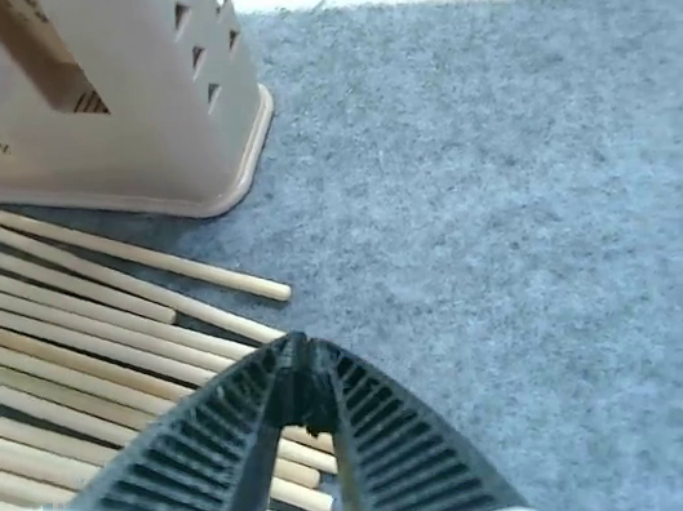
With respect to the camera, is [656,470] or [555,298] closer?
[656,470]

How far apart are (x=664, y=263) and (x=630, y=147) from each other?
5.1cm

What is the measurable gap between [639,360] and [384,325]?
0.080 meters

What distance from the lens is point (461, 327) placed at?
0.639 ft

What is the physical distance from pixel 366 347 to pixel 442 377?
27 mm

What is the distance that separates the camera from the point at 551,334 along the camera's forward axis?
0.622 feet

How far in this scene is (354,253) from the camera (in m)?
0.214

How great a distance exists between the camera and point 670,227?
0.665 feet

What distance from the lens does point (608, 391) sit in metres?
0.179

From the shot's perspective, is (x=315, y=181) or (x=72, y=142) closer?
(x=72, y=142)

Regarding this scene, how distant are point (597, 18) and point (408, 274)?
0.153m

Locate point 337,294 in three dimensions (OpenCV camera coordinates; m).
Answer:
(-0.001, 0.014, 0.207)

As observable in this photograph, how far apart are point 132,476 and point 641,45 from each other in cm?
25.7

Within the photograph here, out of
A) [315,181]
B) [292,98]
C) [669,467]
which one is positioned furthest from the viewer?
[292,98]

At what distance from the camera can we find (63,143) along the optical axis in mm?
206

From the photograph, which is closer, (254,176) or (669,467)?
(669,467)

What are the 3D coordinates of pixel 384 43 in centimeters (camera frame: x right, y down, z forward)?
(2.0, -9.9, 26.7)

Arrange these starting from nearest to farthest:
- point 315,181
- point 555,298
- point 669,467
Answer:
point 669,467, point 555,298, point 315,181

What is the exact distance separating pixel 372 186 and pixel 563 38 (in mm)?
113

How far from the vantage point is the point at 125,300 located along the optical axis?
0.699 ft

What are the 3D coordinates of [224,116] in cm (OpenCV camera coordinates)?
(-4.2, -4.9, 20.5)

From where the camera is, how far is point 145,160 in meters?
0.208

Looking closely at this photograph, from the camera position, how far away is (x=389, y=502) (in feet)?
0.273
